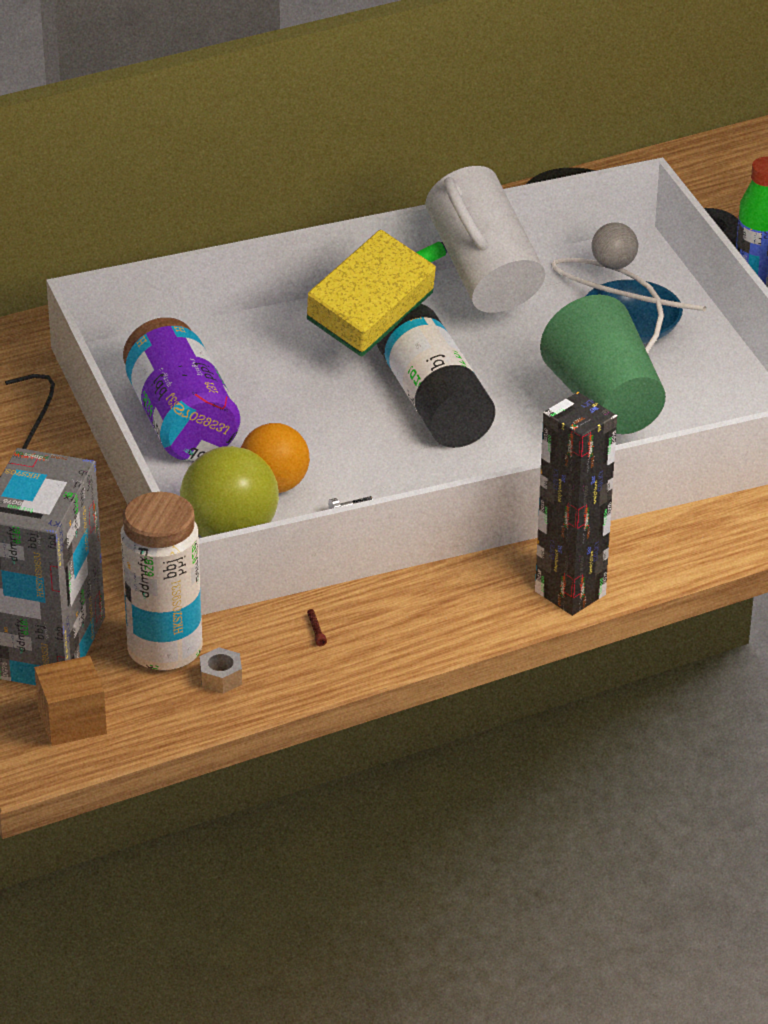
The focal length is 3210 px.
Distance of the nut at <221, 677> from the lens in m? A rough figure will do. Return JSON. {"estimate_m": 2.5}
Of the two, the point at <513, 997> and the box at <575, 502>, which is closest to the camera? Return JSON. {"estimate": "box at <575, 502>"}
What depth does the camera see the ball at <614, 245> at in m? A rough figure will do. Return JSON. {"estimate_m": 2.9}
How far does the point at <404, 442> lie from the point of view of this shot in m? A rough figure will do. Return JSON. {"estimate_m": 2.8}
quick q: the point at <628, 709> farther from cam than the point at <435, 632>? Return JSON. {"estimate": true}
What's the depth of the point at <186, 610> in this frame in m? A rough figure will do. Return JSON. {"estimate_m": 2.5}
How far away does the point at <601, 433> sit from the point where this was shot in m? A rough figure will do. Return JSON. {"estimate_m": 2.5}
